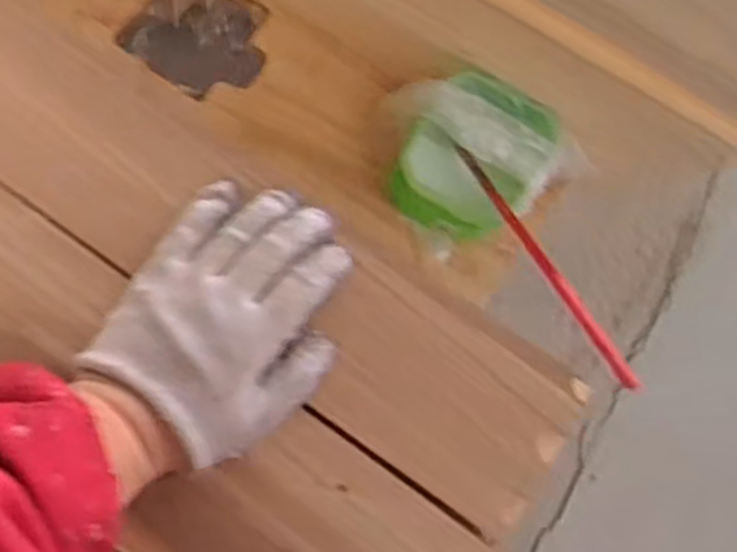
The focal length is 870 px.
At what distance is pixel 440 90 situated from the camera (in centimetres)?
56.8

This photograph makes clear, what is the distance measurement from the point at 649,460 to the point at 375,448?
111.2 cm

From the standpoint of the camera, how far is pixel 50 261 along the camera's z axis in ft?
1.50

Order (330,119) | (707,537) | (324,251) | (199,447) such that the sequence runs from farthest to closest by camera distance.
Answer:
(707,537)
(330,119)
(324,251)
(199,447)

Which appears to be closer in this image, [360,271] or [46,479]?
[46,479]

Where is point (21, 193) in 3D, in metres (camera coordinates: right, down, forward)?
(-0.193, -0.045, 0.462)

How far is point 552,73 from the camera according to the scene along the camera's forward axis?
1.785 ft

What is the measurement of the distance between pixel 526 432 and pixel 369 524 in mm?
96

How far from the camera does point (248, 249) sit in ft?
1.45

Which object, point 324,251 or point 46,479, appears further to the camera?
point 324,251

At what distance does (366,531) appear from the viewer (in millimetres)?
466

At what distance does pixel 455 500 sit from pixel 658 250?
1235 millimetres

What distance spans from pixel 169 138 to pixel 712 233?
4.172ft

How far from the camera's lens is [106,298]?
45.7 cm

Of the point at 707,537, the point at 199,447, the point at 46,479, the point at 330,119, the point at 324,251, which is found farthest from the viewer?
the point at 707,537

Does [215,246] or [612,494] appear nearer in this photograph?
[215,246]

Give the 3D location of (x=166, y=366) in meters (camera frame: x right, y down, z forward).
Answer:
(-0.097, 0.042, 0.411)

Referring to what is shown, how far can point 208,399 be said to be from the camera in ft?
1.35

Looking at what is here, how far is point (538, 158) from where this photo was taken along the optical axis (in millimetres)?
578

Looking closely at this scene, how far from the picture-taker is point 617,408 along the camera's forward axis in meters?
1.50

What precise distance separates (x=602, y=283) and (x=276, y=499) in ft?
3.89

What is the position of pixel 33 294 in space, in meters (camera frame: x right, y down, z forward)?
(-0.180, 0.010, 0.453)

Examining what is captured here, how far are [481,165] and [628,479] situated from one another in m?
1.04
